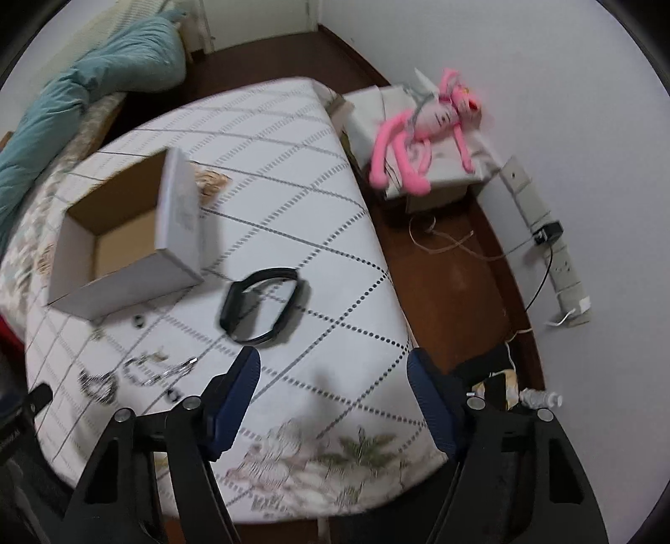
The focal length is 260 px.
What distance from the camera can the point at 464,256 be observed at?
716mm

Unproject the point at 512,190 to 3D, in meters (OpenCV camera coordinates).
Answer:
(0.468, -0.245, 0.523)

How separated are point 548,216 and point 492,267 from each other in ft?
0.909

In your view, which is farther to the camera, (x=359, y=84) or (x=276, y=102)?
(x=359, y=84)

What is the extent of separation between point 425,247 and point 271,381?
64.8cm

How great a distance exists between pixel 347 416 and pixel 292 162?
0.257 m

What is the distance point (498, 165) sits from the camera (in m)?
0.536

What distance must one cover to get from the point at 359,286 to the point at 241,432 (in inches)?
6.30

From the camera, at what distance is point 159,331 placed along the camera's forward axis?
0.660ft

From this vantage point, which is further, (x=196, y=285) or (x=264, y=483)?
(x=196, y=285)

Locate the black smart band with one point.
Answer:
(264,306)

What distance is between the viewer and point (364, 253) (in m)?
0.227

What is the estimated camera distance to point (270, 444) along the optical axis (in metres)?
0.176

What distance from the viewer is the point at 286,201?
0.801 feet

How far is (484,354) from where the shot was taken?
2.040 feet

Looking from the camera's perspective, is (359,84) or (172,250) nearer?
(172,250)

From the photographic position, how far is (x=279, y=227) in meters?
0.235

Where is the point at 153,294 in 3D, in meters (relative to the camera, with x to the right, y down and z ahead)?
(-0.171, 0.010, 0.203)
